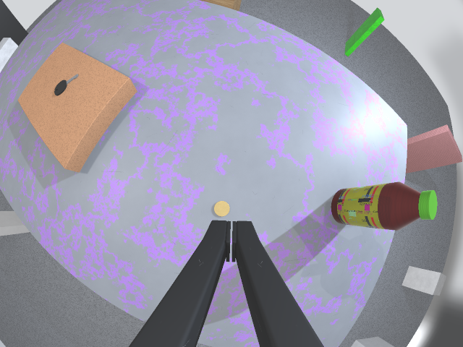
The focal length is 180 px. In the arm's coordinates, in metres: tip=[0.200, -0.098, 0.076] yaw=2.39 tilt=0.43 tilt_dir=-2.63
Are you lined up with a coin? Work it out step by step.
Coin: at (221, 208)
Going straight down, the gripper lands at: (216, 211)
Offset right in the picture ≈ 0.007 m
Offset up in the picture ≈ 0.005 m
Picture right, in the arm's axes = (cos(yaw), sin(yaw)) = (cos(2.39), sin(2.39)) = (-0.731, 0.683)
Picture up, in the arm's axes = (-sin(yaw), cos(yaw)) = (-0.683, -0.731)
Move = offset right × picture right + offset up × picture up = 0.007 × (-0.731, 0.683) + 0.005 × (-0.683, -0.731) = (-0.009, 0.001) m
Goal = tip + move = (0.200, -0.098) + (-0.009, 0.001) = (0.191, -0.097) m
Length of the move = √((-0.009)² + 0.001²) = 0.009 m
Lined up (within 0.02 m)? 0.009 < 0.02, so yes
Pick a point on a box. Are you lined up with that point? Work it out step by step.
Box: at (77, 105)
Going straight down, the gripper lands at: (216, 211)
Offset right in the picture ≈ -0.211 m
Offset up in the picture ≈ 0.131 m
Picture right, in the arm's axes = (cos(yaw), sin(yaw)) = (cos(2.39), sin(2.39)) = (-0.731, 0.683)
Picture up, in the arm's axes = (-sin(yaw), cos(yaw)) = (-0.683, -0.731)
Move = offset right × picture right + offset up × picture up = -0.211 × (-0.731, 0.683) + 0.131 × (-0.683, -0.731) = (0.065, -0.240) m
Goal = tip + move = (0.200, -0.098) + (0.065, -0.240) = (0.265, -0.338) m
Length of the move = √(0.065² + (-0.240)²) = 0.249 m
Lined up (within 0.02 m)? 0.249 ≥ 0.02, so no
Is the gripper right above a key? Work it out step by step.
Key: at (63, 85)
Going straight down, the gripper lands at: (216, 211)
Offset right in the picture ≈ -0.260 m
Offset up in the picture ≈ 0.172 m
Picture right, in the arm's axes = (cos(yaw), sin(yaw)) = (cos(2.39), sin(2.39)) = (-0.731, 0.683)
Picture up, in the arm's axes = (-sin(yaw), cos(yaw)) = (-0.683, -0.731)
Move = offset right × picture right + offset up × picture up = -0.260 × (-0.731, 0.683) + 0.172 × (-0.683, -0.731) = (0.073, -0.303) m
Goal = tip + move = (0.200, -0.098) + (0.073, -0.303) = (0.273, -0.401) m
Length of the move = √(0.073² + (-0.303)²) = 0.312 m
Lined up (within 0.02 m)? 0.312 ≥ 0.02, so no
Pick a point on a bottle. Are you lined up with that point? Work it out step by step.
Bottle: at (383, 206)
Going straight down, the gripper lands at: (216, 211)
Offset right in the picture ≈ 0.173 m
Offset up in the picture ≈ 0.007 m
Picture right, in the arm's axes = (cos(yaw), sin(yaw)) = (cos(2.39), sin(2.39)) = (-0.731, 0.683)
Picture up, in the arm's axes = (-sin(yaw), cos(yaw)) = (-0.683, -0.731)
Move = offset right × picture right + offset up × picture up = 0.173 × (-0.731, 0.683) + 0.007 × (-0.683, -0.731) = (-0.131, 0.113) m
Goal = tip + move = (0.200, -0.098) + (-0.131, 0.113) = (0.069, 0.015) m
Length of the move = √((-0.131)² + 0.113²) = 0.173 m
Lined up (within 0.02 m)? 0.173 ≥ 0.02, so no
